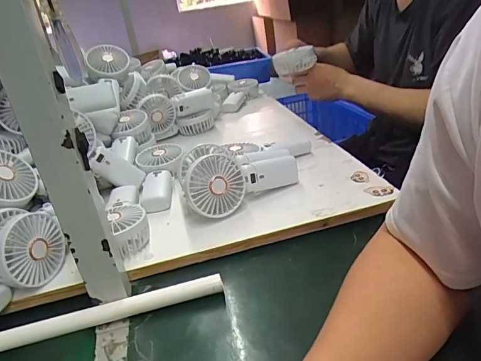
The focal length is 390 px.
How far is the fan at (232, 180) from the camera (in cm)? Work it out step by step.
Edges: (183, 181), (298, 181)
True size ~ 17.1 cm
Size in the image = 298 - 183 = 115 px
Depth = focal length * true size / size in the image = 390 * 17.1 / 115 = 58.0 cm
